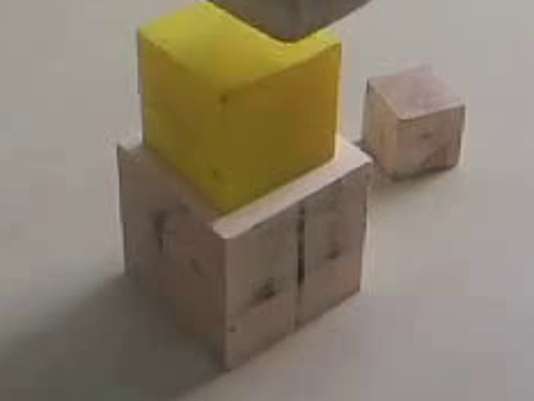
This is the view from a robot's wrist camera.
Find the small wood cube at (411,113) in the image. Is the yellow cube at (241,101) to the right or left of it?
left
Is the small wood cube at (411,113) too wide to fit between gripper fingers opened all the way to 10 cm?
no
